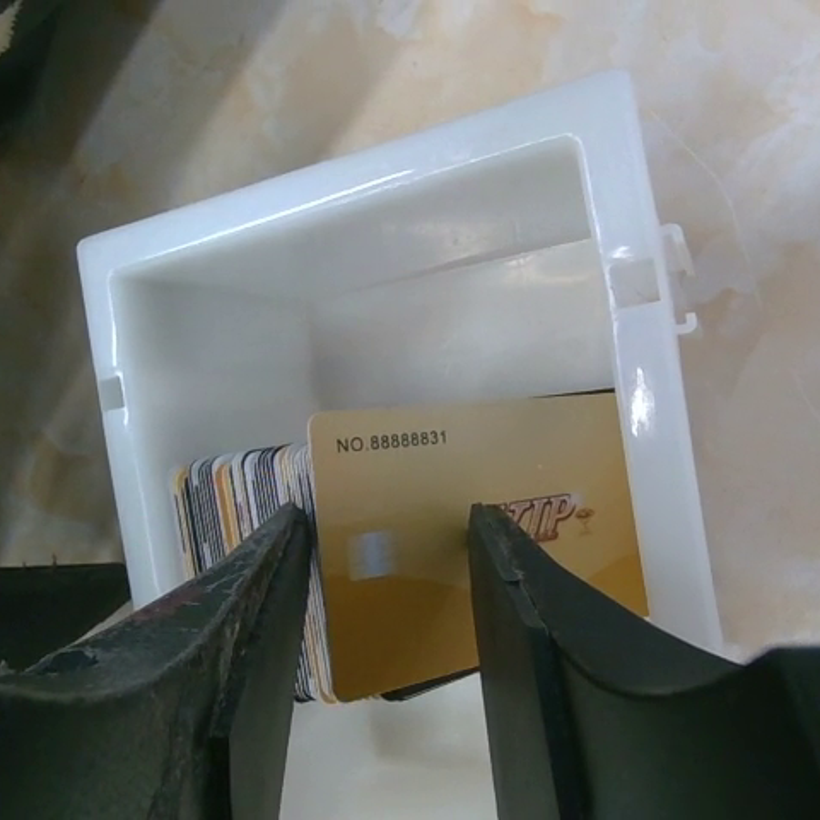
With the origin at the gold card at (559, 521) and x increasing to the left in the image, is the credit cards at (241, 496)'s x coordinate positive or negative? Positive
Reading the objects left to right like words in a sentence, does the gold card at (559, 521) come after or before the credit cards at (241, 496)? After
